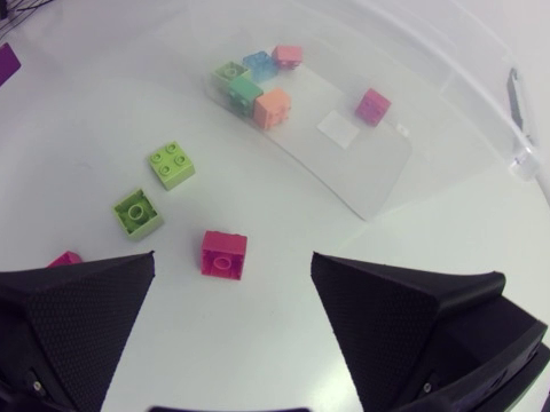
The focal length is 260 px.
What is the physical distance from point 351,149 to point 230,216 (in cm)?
11.5

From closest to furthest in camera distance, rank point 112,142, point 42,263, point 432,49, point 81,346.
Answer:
point 81,346
point 432,49
point 42,263
point 112,142

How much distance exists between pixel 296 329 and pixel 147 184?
7.28 inches

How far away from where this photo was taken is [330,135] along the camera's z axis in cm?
18.8

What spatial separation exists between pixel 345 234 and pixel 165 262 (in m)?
0.16

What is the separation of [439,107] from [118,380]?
0.945ft

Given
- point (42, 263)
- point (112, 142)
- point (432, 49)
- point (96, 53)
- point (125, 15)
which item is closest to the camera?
point (432, 49)

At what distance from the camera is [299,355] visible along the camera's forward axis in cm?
19.2

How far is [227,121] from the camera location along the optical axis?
25.9 centimetres

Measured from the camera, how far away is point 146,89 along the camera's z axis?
0.854ft

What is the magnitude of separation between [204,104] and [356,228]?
0.671 feet

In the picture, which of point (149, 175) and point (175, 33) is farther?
point (175, 33)

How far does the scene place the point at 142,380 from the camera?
6.32 inches

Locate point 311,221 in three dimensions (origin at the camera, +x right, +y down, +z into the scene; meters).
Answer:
(0.033, 0.014, 0.235)

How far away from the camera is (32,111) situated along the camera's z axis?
226mm

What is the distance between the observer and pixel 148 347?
0.17 meters

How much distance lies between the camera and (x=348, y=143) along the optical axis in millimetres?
179

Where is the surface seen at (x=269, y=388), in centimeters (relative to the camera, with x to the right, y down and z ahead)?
(0.2, 15.1, 17.8)

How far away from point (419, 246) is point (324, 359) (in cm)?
14.8

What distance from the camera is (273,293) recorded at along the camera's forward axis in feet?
0.68

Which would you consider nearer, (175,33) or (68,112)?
(68,112)

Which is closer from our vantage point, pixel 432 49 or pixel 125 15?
pixel 432 49

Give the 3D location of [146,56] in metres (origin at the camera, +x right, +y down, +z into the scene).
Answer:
(-0.170, -0.206, 0.282)
